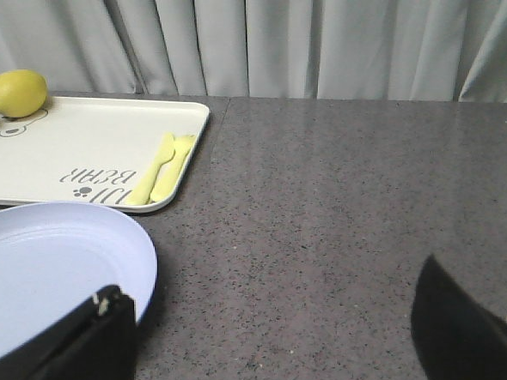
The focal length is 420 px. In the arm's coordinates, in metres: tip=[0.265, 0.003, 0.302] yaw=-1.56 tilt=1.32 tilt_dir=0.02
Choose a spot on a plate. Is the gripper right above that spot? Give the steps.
Plate: pixel (59, 274)
Spot straight below the gripper: below the image
Gap right in the image ≈ -0.194 m
Gap up in the image ≈ 0.198 m
Image right, in the arm's axes = (cos(yaw), sin(yaw)) = (cos(-1.56), sin(-1.56)) = (0.011, -1.000)
Image up, in the arm's axes = (-sin(yaw), cos(yaw)) = (1.000, 0.011)
Move = gap right * image right + gap up * image up = -0.194 * (0.011, -1.000) + 0.198 * (1.000, 0.011) = (0.196, 0.196) m
Target = tip + move = (0.265, 0.003) + (0.196, 0.196) = (0.461, 0.199) m
Length of the move = sqrt(0.196^2 + 0.196^2) = 0.277 m
Lined up (within 0.02 m)? 0.277 >= 0.02, so no
